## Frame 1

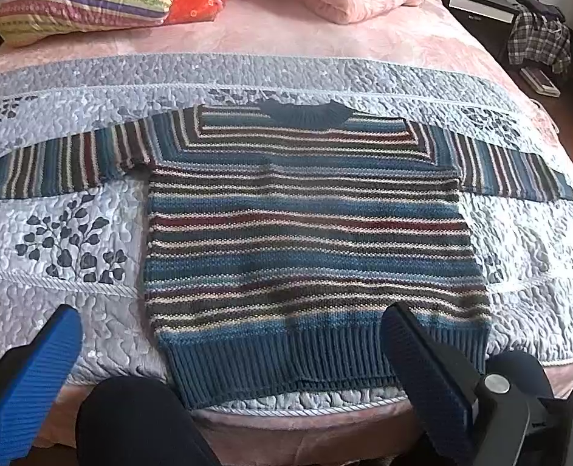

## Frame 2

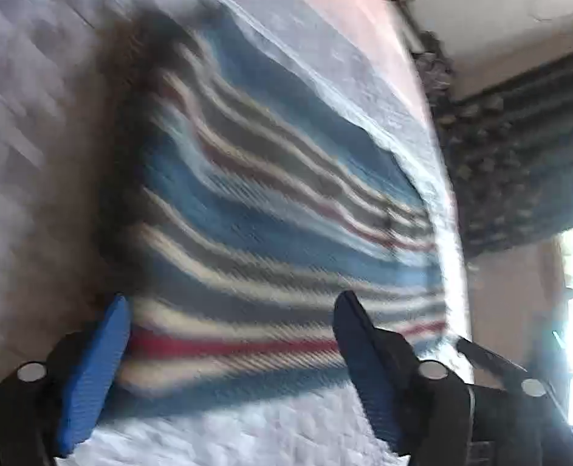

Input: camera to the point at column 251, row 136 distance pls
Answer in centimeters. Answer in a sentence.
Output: The camera's distance to the point at column 251, row 136 comes out to 23.8 cm.
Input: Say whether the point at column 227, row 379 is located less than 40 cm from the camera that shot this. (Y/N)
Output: Y.
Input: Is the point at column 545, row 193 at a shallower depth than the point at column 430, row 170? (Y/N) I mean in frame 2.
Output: N.
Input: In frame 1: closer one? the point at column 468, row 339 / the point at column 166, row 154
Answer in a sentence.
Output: Depth-wise, of the point at column 468, row 339 and the point at column 166, row 154, the nearer is the point at column 468, row 339.
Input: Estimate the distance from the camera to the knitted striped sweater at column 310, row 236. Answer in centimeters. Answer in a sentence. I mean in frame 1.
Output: The knitted striped sweater at column 310, row 236 is at a depth of 54.5 cm.
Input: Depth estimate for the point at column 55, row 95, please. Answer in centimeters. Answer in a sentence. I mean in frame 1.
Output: The z-distance from the camera to the point at column 55, row 95 is 68.9 cm.
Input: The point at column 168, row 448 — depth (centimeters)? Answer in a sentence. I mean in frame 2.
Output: The point at column 168, row 448 appears at a camera distance of 14.8 cm.
